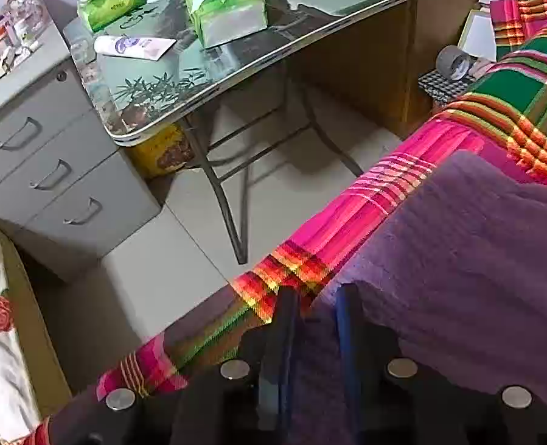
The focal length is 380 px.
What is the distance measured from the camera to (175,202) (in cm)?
106.8

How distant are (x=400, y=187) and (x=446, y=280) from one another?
0.04 metres

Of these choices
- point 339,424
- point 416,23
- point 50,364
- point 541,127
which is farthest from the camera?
point 416,23

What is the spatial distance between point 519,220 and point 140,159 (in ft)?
3.32

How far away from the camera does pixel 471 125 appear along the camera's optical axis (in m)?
0.16

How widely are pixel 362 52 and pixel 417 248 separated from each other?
878 mm

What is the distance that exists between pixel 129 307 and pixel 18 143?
19.42 inches

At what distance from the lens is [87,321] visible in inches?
35.83

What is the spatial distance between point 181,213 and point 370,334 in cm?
99.1

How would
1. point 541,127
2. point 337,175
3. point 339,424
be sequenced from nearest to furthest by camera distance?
point 339,424
point 541,127
point 337,175

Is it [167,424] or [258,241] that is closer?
[167,424]

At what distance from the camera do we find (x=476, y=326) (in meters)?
0.11

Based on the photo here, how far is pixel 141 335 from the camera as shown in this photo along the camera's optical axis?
0.87 m

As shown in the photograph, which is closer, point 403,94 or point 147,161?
point 403,94

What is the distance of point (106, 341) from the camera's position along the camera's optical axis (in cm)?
87.4

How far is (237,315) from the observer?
134 mm

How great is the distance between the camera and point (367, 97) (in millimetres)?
994

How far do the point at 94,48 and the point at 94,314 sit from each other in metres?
0.68

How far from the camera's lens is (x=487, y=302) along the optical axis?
0.375 ft

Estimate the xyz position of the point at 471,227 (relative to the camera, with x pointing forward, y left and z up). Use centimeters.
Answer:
(13.0, -7.7, -0.3)

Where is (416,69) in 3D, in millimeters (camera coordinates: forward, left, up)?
(802, -343, 372)

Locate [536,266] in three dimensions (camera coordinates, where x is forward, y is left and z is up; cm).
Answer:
(11.3, -9.7, -1.8)

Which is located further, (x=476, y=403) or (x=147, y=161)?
(x=147, y=161)
